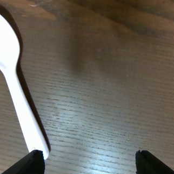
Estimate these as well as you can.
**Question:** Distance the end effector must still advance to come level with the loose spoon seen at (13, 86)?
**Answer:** 9.4 cm

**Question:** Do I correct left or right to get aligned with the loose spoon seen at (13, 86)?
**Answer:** left

